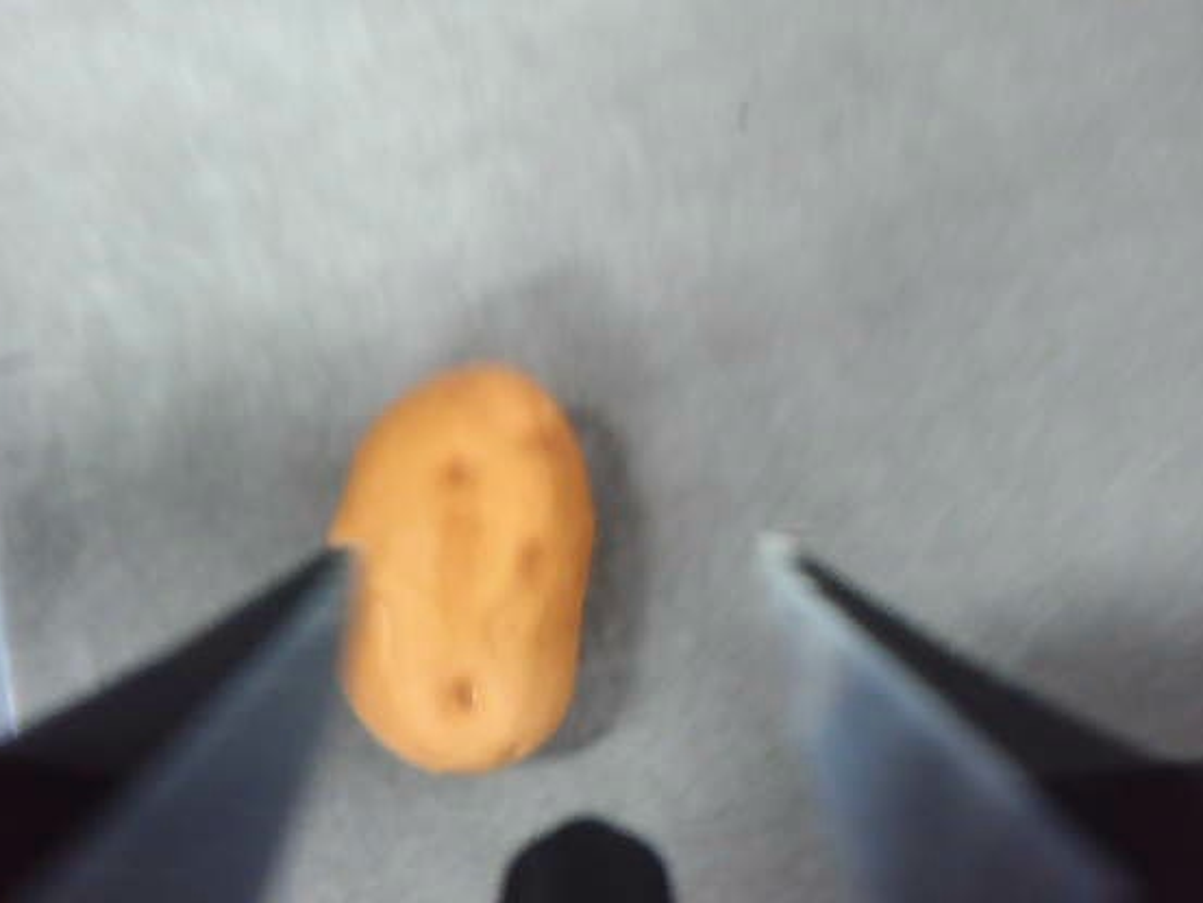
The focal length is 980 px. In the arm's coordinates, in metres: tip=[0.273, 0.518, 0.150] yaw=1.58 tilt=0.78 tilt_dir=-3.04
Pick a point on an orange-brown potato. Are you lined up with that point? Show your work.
Orange-brown potato: pixel (466, 566)
Where the gripper would land if lowered straight down: (610, 672)
Error right in the image ≈ -0.028 m
Error up in the image ≈ 0.016 m
Image right, in the arm's axes = (cos(yaw), sin(yaw)) = (cos(1.58), sin(1.58)) = (-0.009, 1.000)
Image up, in the arm's axes = (-sin(yaw), cos(yaw)) = (-1.000, -0.009)
Move = error right × image right + error up × image up = -0.028 × (-0.009, 1.000) + 0.016 × (-1.000, -0.009) = (-0.016, -0.028) m
Target = tip + move = (0.273, 0.518) + (-0.016, -0.028) = (0.257, 0.490) m
Distance to move = √((-0.016)² + (-0.028)²) = 0.032 m
Lined up (within 0.02 m)? 0.032 ≥ 0.02, so no
